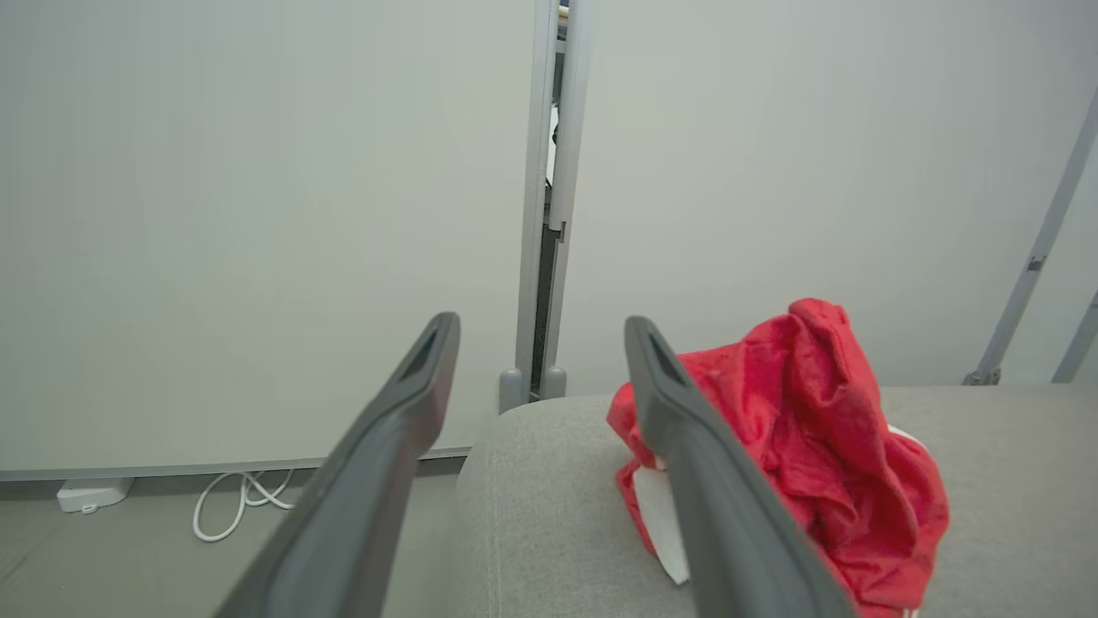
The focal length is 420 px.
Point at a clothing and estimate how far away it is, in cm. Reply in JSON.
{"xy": [815, 429], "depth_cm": 21.9}
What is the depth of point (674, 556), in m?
0.256
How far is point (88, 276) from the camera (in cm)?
54.8
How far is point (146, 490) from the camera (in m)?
0.714
